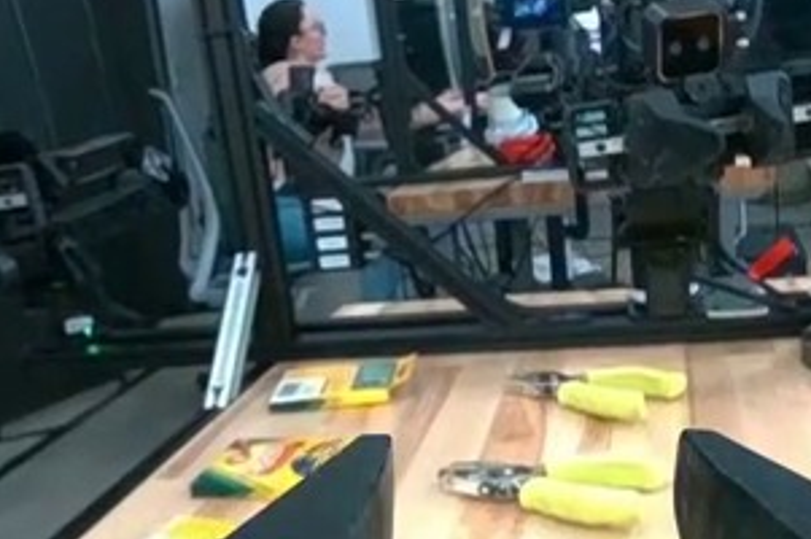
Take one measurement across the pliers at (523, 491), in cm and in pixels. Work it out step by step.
Actual span ≈ 11.9 cm
Endpoints: (448, 491), (647, 491)
Span in the image = 647 - 448 = 199 px
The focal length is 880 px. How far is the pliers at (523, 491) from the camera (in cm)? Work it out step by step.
Distance from the camera = focal length * actual span / span in the image = 880 * 11.9 / 199 = 52.6 cm
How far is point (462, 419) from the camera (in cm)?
64.7
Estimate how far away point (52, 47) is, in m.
3.231
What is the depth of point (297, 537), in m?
0.078
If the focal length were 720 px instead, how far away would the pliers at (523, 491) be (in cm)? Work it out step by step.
Distance from the camera = focal length * actual span / span in the image = 720 * 11.9 / 199 = 43.1 cm
